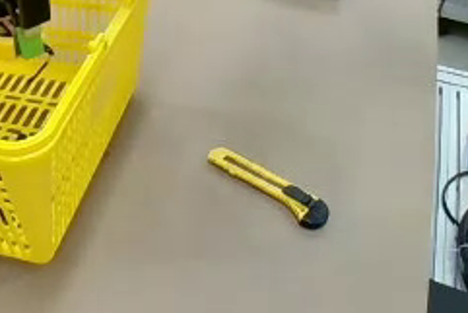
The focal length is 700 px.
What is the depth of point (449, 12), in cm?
243.9
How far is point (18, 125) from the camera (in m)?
0.764
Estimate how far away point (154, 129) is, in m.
0.772
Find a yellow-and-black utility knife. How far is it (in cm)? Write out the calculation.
Position in the image: (311, 210)
Opposite edges: (211, 154), (325, 221)
Span in the image = √((325 - 211)² + (221 - 154)²) = 132 px
Physical span ≈ 14.2 cm
Distance = focal length · physical span / span in the image = 700 · 14.2 / 132 = 75.3 cm
